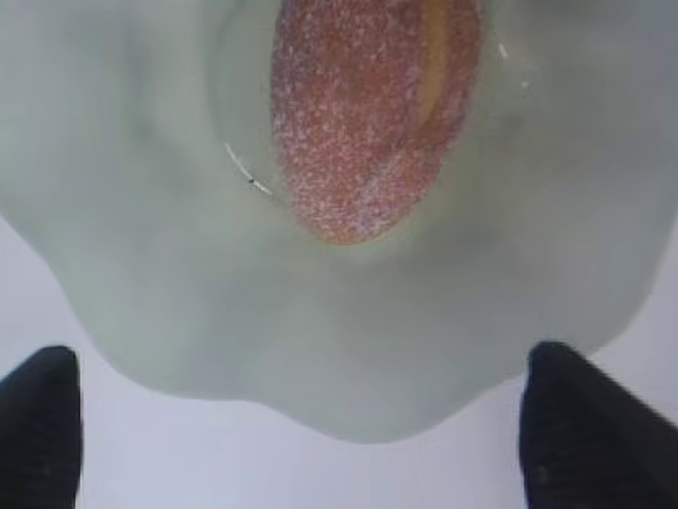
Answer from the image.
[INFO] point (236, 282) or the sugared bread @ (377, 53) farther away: Point (236, 282).
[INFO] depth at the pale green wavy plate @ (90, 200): 24.3 centimetres.
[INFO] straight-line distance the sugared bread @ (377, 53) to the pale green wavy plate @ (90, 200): 9.8 centimetres.
